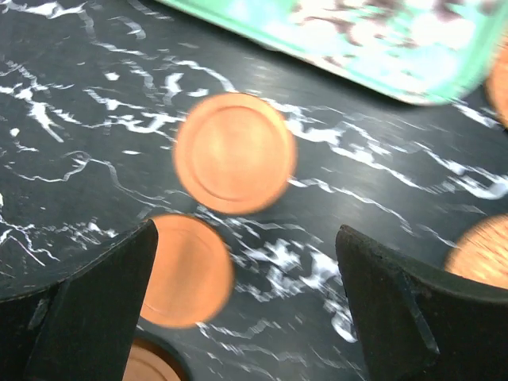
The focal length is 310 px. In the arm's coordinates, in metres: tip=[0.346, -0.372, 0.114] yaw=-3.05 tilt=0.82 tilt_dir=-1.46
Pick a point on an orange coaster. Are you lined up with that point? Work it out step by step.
Orange coaster: at (235, 152)
Where the gripper would land if lowered vertically: (249, 212)
Offset right in the picture ≈ -0.010 m
Offset up in the picture ≈ 0.044 m
Picture right, in the arm's axes = (cos(yaw), sin(yaw)) = (cos(-3.05), sin(-3.05)) = (-0.996, -0.091)
Picture up, in the arm's axes = (-sin(yaw), cos(yaw)) = (0.091, -0.996)
Move = offset right × picture right + offset up × picture up = -0.010 × (-0.996, -0.091) + 0.044 × (0.091, -0.996) = (0.014, -0.043) m
New position = tip + move = (0.346, -0.372) + (0.014, -0.043) = (0.360, -0.415) m
Distance to move = √(0.014² + (-0.043)²) = 0.045 m
Lined up (within 0.02 m)? 0.045 ≥ 0.02, so no
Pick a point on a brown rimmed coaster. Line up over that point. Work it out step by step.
Brown rimmed coaster: at (479, 259)
Where the gripper would land if lowered vertically: (249, 212)
Offset right in the picture ≈ 0.174 m
Offset up in the picture ≈ -0.036 m
Picture right, in the arm's axes = (cos(yaw), sin(yaw)) = (cos(-3.05), sin(-3.05)) = (-0.996, -0.091)
Picture up, in the arm's axes = (-sin(yaw), cos(yaw)) = (0.091, -0.996)
Move = offset right × picture right + offset up × picture up = 0.174 × (-0.996, -0.091) + (-0.036) × (0.091, -0.996) = (-0.177, 0.020) m
New position = tip + move = (0.346, -0.372) + (-0.177, 0.020) = (0.169, -0.352) m
Distance to move = √((-0.177)² + 0.020²) = 0.178 m
Lined up before the move (within 0.02 m)? 0.178 ≥ 0.02, so no
